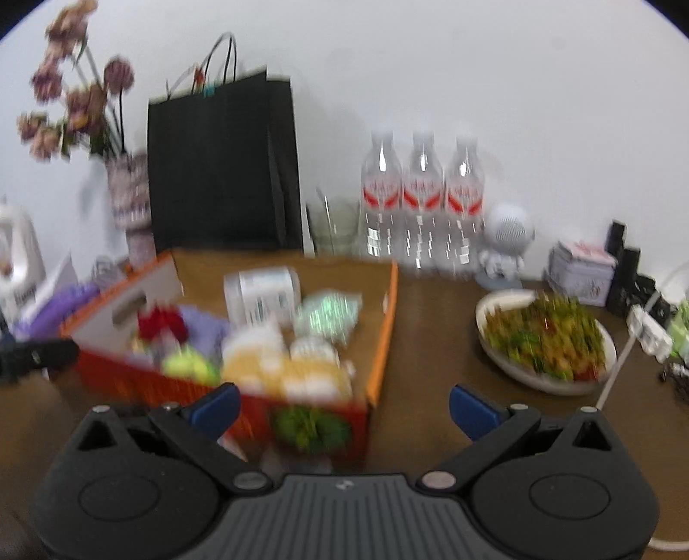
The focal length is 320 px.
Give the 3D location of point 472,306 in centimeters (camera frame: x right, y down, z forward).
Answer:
(17.8, 3.4, 42.2)

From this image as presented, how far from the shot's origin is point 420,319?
1.288 feet

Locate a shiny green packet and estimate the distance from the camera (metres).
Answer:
(328,312), 0.311 metres

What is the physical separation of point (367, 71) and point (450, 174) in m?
0.22

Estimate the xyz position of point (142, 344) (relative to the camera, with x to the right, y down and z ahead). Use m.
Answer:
(-0.207, 0.061, 0.276)

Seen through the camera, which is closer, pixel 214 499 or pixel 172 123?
pixel 214 499

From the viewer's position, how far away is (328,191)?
54.6cm

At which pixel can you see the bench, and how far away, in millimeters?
(423, 345), 344 millimeters

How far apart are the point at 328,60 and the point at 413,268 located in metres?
0.39

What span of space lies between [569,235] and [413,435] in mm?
466

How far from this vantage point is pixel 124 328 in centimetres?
33.7

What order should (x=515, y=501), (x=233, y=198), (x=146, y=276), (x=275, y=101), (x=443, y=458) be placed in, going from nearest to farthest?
(x=515, y=501) → (x=443, y=458) → (x=146, y=276) → (x=275, y=101) → (x=233, y=198)

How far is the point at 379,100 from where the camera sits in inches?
18.12

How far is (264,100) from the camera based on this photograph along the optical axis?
1.275 ft

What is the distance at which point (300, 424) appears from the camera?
0.19m

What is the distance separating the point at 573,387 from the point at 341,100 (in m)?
0.51

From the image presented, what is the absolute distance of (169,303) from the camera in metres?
0.43

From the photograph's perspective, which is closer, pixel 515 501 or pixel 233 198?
pixel 515 501

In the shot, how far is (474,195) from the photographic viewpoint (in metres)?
0.44
